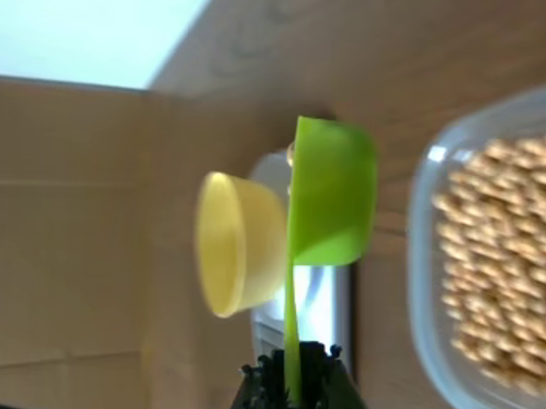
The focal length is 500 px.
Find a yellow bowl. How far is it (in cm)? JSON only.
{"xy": [241, 229], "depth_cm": 36.4}
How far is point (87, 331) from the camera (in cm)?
111.9
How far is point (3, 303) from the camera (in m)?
1.049
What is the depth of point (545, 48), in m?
0.236
